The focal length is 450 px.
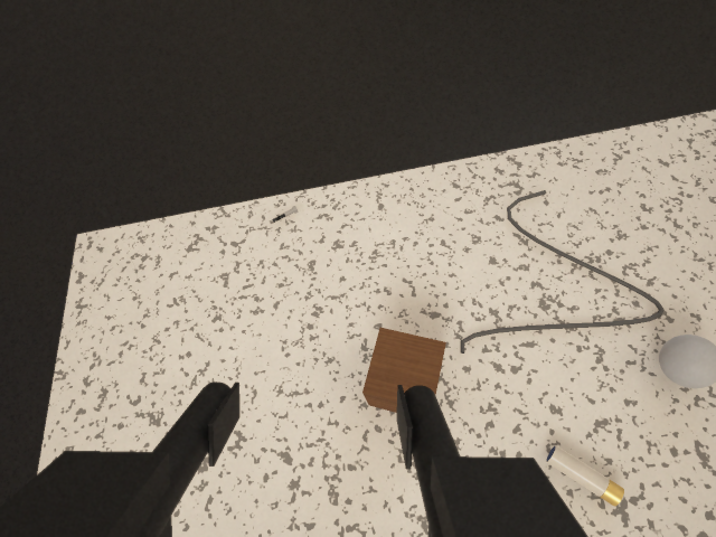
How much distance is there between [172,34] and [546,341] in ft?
6.020

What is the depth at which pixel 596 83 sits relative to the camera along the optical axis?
4.434 ft

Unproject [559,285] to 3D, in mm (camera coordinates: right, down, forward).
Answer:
(179, 15, 400)

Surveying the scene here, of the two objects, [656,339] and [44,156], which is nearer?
[656,339]

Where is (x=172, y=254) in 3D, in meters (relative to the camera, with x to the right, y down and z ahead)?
(-0.189, -0.014, 0.462)

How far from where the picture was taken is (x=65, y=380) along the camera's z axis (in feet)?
1.351

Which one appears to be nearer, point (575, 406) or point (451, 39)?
point (575, 406)

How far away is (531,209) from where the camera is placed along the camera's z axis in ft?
1.437

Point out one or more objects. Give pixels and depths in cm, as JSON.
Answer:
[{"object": "block", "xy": [402, 366], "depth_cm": 33.2}, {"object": "bolt", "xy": [285, 214], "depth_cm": 46.1}, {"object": "ball", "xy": [689, 360], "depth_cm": 32.4}, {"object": "battery", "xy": [585, 476], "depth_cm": 31.9}]

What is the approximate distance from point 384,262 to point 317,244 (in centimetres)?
7.0

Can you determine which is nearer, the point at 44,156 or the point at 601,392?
the point at 601,392

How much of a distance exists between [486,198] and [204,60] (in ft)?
4.913

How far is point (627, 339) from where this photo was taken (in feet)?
1.221

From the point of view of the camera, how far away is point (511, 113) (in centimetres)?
133.5

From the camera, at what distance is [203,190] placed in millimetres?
1335

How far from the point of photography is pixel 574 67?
4.563 ft

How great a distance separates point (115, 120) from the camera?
1517 mm

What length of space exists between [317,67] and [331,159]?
40.7 centimetres
